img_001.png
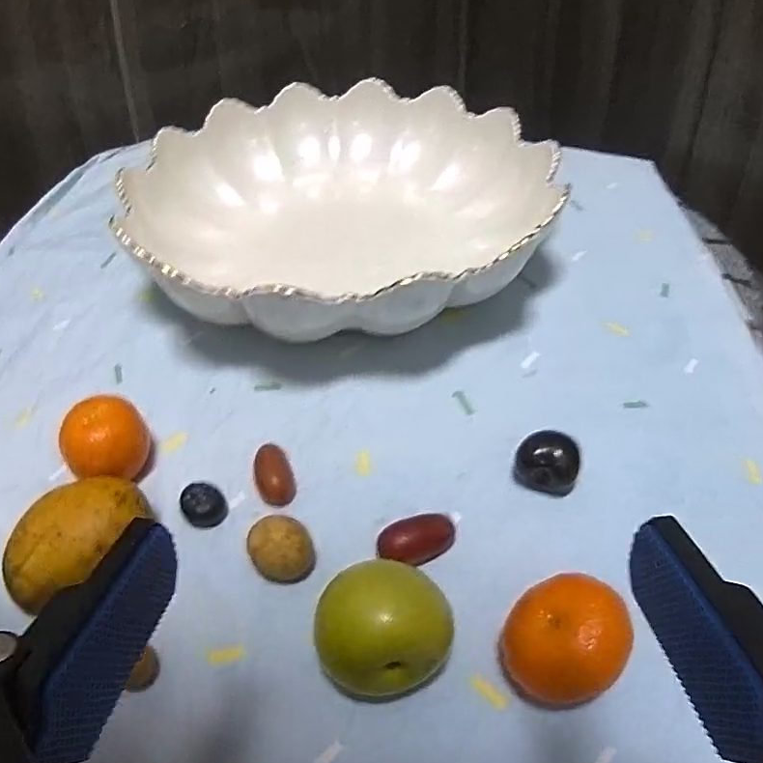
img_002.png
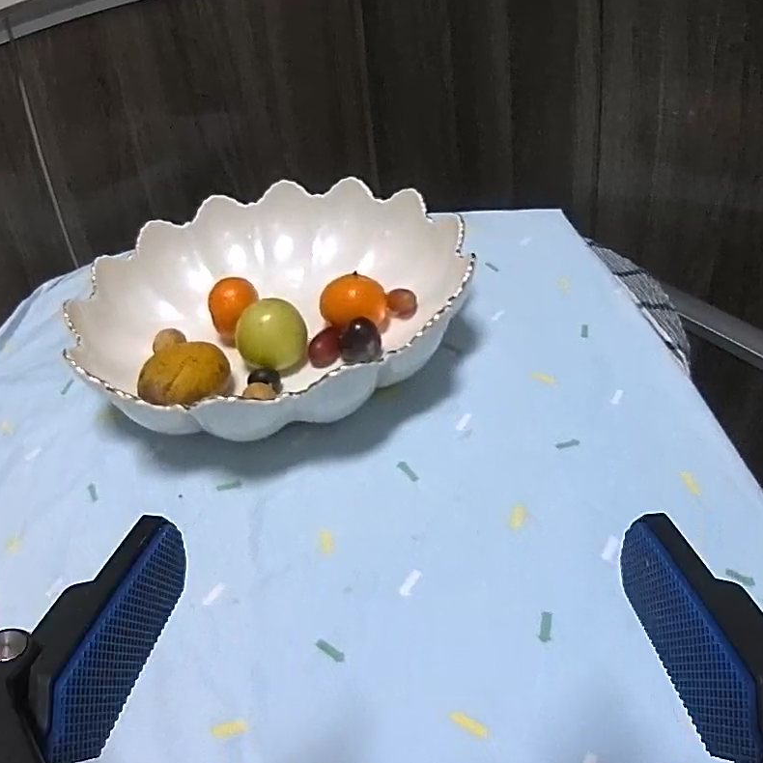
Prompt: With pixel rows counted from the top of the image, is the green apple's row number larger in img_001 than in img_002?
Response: Yes.

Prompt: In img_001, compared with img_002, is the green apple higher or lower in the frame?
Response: Lower.

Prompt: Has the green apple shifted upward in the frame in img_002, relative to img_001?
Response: Yes.

